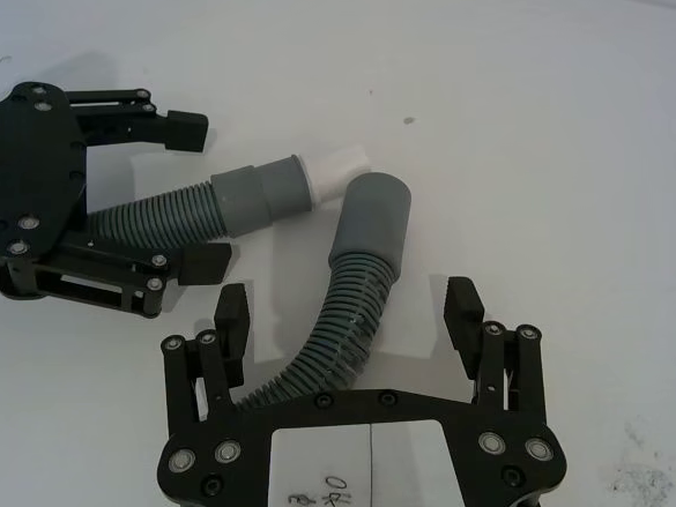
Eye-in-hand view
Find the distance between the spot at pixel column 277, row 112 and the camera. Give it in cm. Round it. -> 20 cm
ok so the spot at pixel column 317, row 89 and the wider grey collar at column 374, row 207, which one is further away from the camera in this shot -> The spot at pixel column 317, row 89
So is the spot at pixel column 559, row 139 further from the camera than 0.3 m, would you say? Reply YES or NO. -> NO
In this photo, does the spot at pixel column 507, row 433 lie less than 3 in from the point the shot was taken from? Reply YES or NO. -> NO
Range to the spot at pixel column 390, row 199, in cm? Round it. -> 15 cm
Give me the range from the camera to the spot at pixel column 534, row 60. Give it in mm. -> 193 mm
